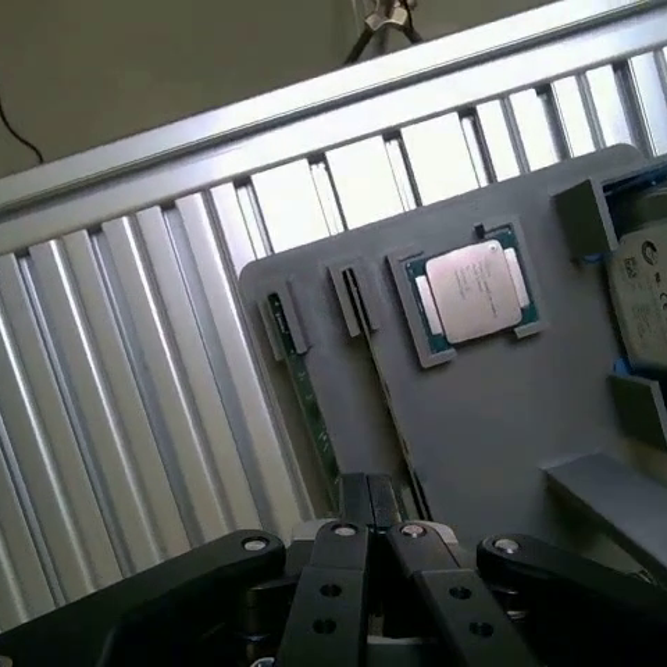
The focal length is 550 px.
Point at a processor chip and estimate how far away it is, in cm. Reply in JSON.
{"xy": [478, 299], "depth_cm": 25.9}
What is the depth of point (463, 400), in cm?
27.6
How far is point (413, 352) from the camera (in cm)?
27.5
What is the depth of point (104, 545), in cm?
29.3
